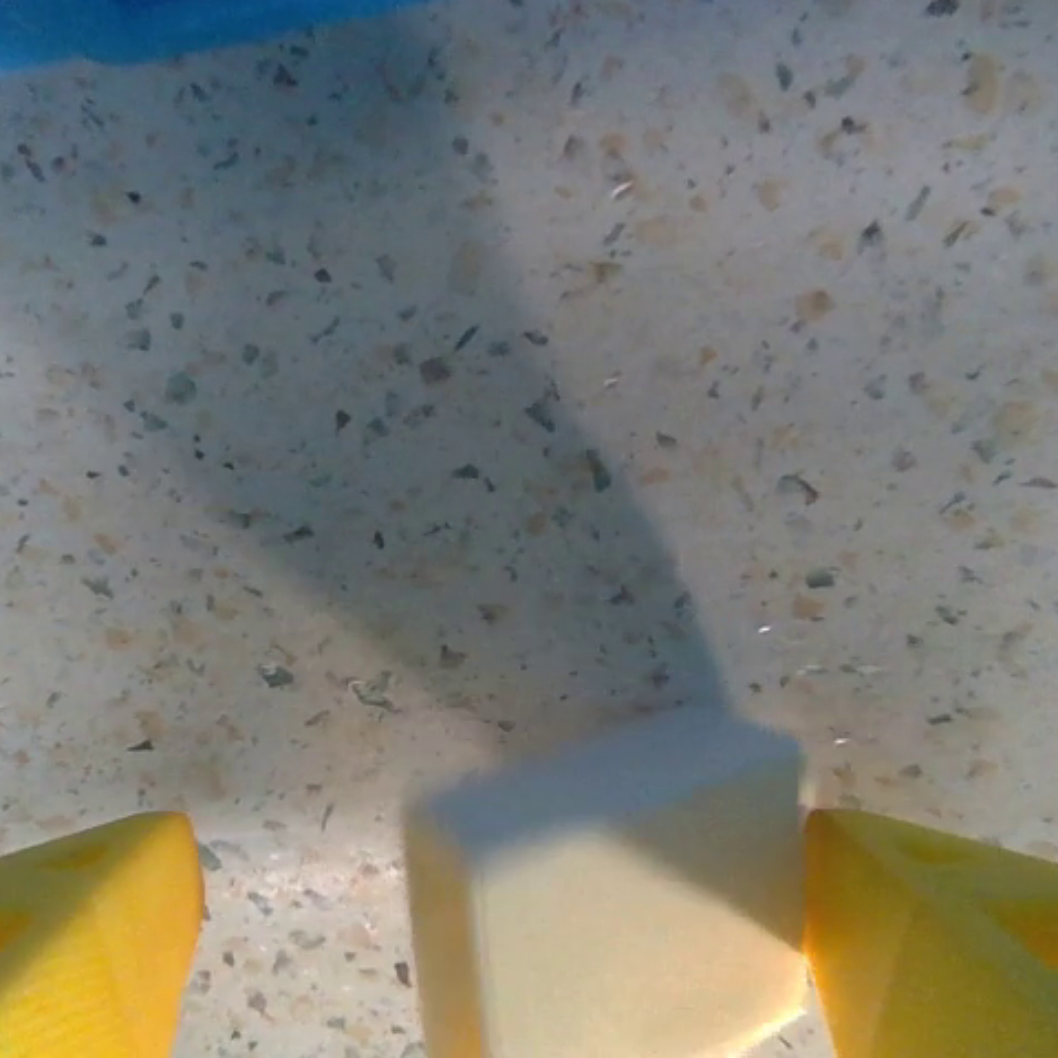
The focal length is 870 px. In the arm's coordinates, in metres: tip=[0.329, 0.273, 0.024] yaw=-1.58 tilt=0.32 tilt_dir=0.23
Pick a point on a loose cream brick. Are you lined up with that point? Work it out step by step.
Loose cream brick: at (613, 893)
Going straight down, the gripper lands at: (496, 858)
Error right in the image ≈ 0.012 m
Error up in the image ≈ 0.001 m
Image right, in the arm's axes = (cos(yaw), sin(yaw)) = (cos(-1.58), sin(-1.58)) = (-0.009, -1.000)
Image up, in the arm's axes = (-sin(yaw), cos(yaw)) = (1.000, -0.009)
Move = error right × image right + error up × image up = 0.012 × (-0.009, -1.000) + 0.001 × (1.000, -0.009) = (0.001, -0.012) m
Target = tip + move = (0.329, 0.273) + (0.001, -0.012) = (0.330, 0.261) m
Distance to move = √(0.001² + (-0.012)²) = 0.012 m
Lined up (within 0.02 m)? 0.012 < 0.02, so yes
